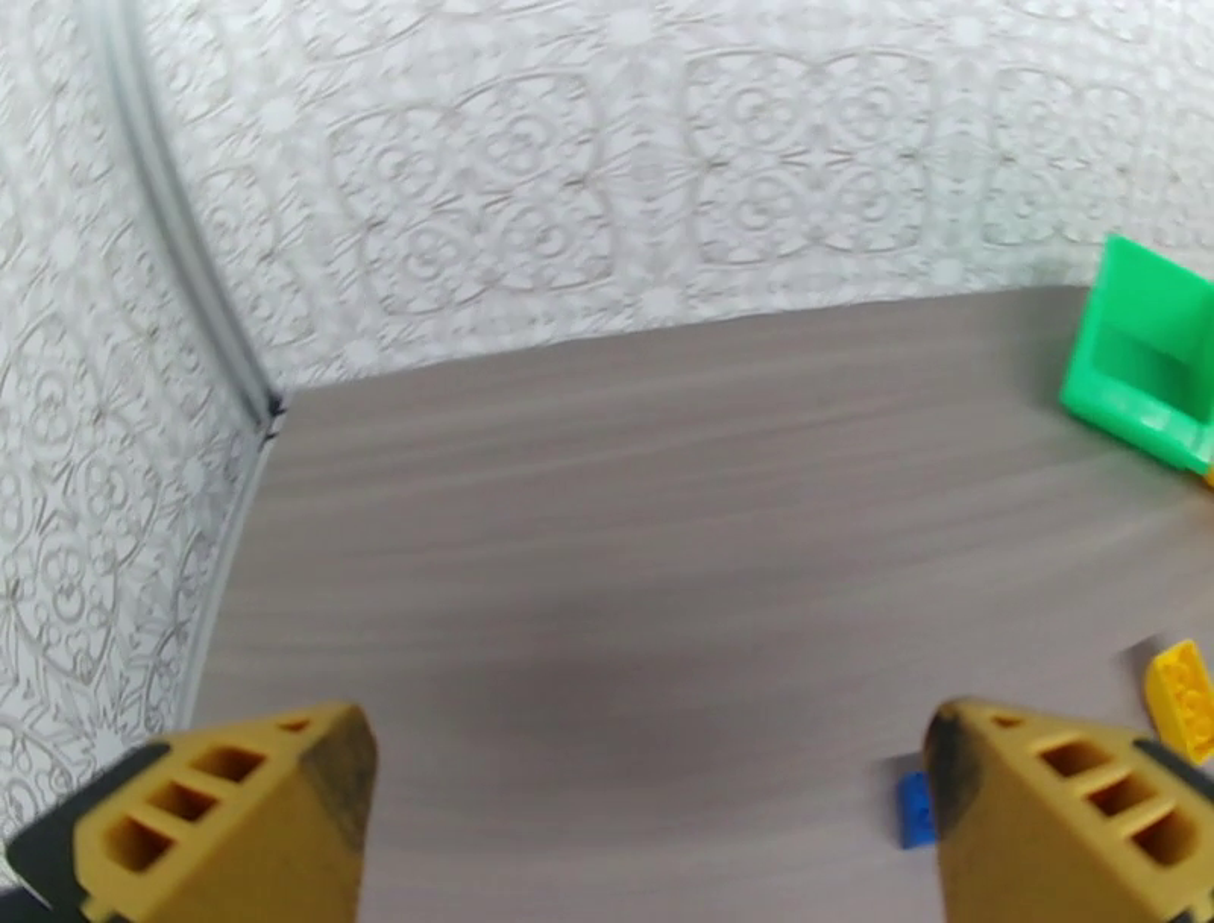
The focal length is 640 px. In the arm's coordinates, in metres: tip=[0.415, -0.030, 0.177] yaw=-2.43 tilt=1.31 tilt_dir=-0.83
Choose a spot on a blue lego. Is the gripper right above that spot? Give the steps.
Blue lego: pixel (911, 808)
Where the gripper would land: (679, 878)
Gap right in the image ≈ 0.090 m
Gap up in the image ≈ 0.013 m
Image right, in the arm's axes = (cos(yaw), sin(yaw)) = (cos(-2.43), sin(-2.43)) = (-0.757, -0.653)
Image up, in the arm's axes = (-sin(yaw), cos(yaw)) = (0.653, -0.757)
Move = gap right × image right + gap up × image up = 0.090 × (-0.757, -0.653) + 0.013 × (0.653, -0.757) = (-0.060, -0.069) m
Target = tip + move = (0.415, -0.030) + (-0.060, -0.069) = (0.355, -0.099) m
Distance to move = √((-0.060)² + (-0.069)²) = 0.091 m
Lined up (within 0.02 m)? 0.091 ≥ 0.02, so no
